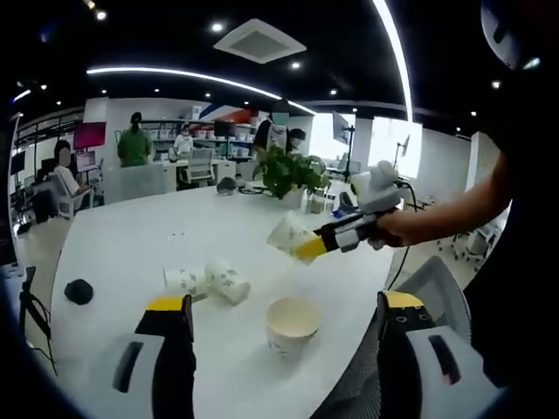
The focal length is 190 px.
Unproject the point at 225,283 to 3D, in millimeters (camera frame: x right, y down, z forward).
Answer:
(-109, 140, 317)

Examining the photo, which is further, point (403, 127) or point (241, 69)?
point (403, 127)

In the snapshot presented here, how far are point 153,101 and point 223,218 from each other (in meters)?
5.218

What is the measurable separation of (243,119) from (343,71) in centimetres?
400.1

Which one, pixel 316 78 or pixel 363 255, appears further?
pixel 316 78

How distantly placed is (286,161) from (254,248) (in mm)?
490

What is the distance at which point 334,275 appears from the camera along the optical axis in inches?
17.76

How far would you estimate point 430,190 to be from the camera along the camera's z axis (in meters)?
4.076

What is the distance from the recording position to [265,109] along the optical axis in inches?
243.45

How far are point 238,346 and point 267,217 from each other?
1.933 feet

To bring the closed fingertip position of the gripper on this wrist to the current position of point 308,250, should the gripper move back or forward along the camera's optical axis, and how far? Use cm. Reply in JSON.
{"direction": "forward", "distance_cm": 15.3}

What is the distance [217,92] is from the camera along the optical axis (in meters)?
4.593

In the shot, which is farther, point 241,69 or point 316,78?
point 316,78

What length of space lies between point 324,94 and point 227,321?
5.716 m

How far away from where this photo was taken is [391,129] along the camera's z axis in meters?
4.627

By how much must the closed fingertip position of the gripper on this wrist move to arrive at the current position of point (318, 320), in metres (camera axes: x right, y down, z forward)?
(0.047, 0.094, 0.081)

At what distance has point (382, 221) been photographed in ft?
0.821

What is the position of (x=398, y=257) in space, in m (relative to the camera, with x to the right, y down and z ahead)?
(1.516, 0.634, 2.038)

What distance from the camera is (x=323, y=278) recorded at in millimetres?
438

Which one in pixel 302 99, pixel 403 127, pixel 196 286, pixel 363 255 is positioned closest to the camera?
pixel 196 286

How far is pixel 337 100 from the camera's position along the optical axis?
15.519 ft

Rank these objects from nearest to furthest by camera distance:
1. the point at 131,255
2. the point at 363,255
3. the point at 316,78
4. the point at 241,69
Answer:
1. the point at 131,255
2. the point at 363,255
3. the point at 241,69
4. the point at 316,78

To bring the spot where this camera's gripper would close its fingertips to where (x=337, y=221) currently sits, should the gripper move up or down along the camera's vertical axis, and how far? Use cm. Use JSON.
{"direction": "up", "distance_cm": 2.7}

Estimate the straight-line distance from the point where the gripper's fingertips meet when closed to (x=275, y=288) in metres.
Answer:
0.293

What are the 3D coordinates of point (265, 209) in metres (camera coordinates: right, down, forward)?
(-0.085, 0.004, 0.885)

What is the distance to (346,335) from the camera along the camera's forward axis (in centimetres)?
26.8

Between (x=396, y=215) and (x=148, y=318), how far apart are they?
309 millimetres
